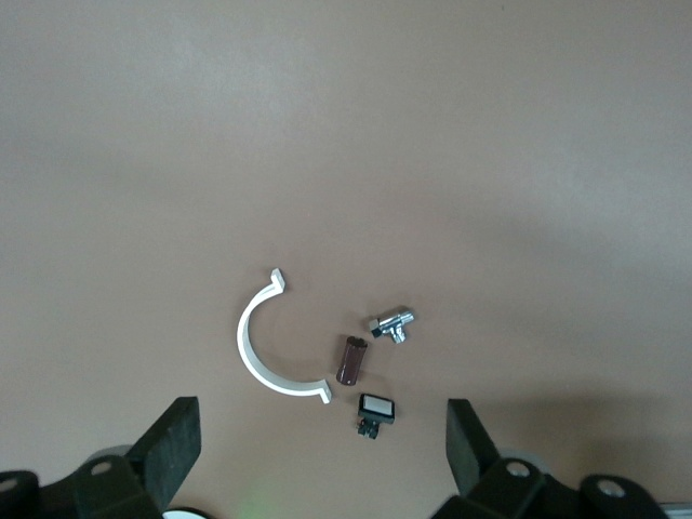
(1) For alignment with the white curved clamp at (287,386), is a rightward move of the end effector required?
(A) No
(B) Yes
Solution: A
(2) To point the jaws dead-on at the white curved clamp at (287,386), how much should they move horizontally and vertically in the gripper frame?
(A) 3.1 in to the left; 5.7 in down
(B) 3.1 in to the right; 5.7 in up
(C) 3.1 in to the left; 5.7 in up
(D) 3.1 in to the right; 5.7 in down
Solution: A
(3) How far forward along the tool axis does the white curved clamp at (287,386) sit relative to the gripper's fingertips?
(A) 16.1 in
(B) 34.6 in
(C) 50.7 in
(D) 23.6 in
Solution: A
